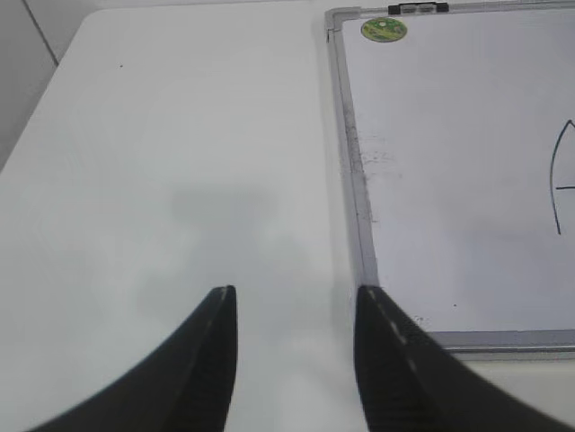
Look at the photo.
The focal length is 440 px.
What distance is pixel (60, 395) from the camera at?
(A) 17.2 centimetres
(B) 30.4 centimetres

B

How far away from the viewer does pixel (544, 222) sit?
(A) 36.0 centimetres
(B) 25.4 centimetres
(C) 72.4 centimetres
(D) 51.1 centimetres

A

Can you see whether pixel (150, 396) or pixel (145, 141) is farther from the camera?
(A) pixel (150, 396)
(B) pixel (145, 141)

B

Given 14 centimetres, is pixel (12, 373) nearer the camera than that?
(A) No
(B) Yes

A

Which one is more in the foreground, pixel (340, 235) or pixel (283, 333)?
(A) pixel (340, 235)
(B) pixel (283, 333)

B

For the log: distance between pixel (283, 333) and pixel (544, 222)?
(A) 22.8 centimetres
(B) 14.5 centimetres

A

